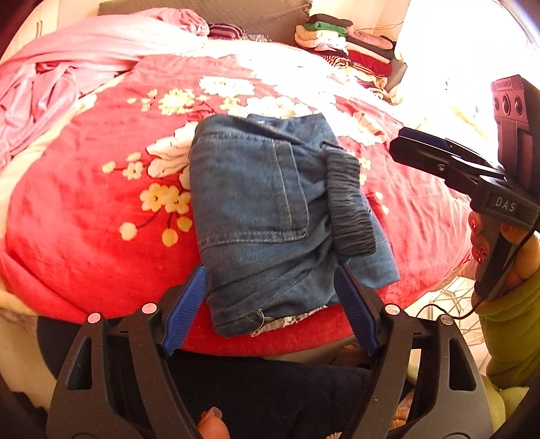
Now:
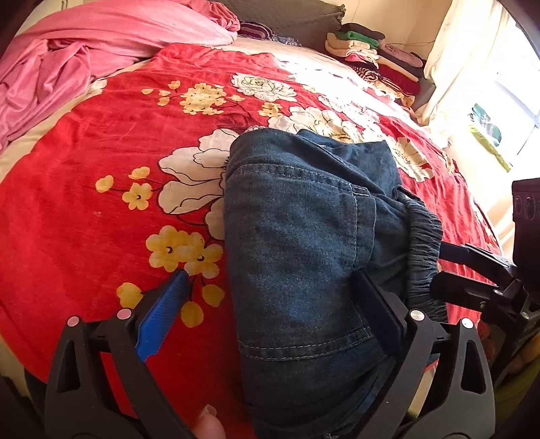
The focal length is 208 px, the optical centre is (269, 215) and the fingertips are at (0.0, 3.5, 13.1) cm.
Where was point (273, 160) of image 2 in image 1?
[218, 131]
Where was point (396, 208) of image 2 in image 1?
[314, 152]
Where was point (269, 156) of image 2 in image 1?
[215, 129]
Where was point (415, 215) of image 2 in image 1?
[331, 155]
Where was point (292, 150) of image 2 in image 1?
[233, 125]
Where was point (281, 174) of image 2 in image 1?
[222, 138]
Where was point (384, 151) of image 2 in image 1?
[319, 120]
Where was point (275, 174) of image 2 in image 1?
[219, 138]
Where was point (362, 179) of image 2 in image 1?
[286, 137]
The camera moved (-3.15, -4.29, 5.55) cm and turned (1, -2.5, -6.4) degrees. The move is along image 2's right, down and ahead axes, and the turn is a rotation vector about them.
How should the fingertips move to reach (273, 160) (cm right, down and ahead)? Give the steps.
In image 1: (218, 131)
Lens distortion: too large to triangulate
Depth by eye ≈ 11.7 cm
Right of the camera = (x − centre x) × depth ÷ focal length = (273 − 269) × 11.7 ÷ 208 = 0.2 cm
Down from the camera = (y − centre y) × depth ÷ focal length = (160 − 215) × 11.7 ÷ 208 = -3.1 cm
Offset = (right, down, depth) − fingertips = (0.2, -3.1, 11.7) − (0.0, 3.5, 13.1) = (0.2, -6.6, -1.4) cm
Between the fingers? no
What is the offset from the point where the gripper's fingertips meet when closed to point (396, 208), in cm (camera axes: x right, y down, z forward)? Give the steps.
In image 1: (314, 152)
Lens distortion: too large to triangulate
Depth by eye ≈ 11.9 cm
Right of the camera ≈ 8.3 cm
Down from the camera ≈ -0.4 cm
Offset = (right, down, depth) − fingertips = (8.3, -0.4, 11.9) − (0.0, 3.5, 13.1) = (8.3, -3.9, -1.2) cm
Between the fingers? no
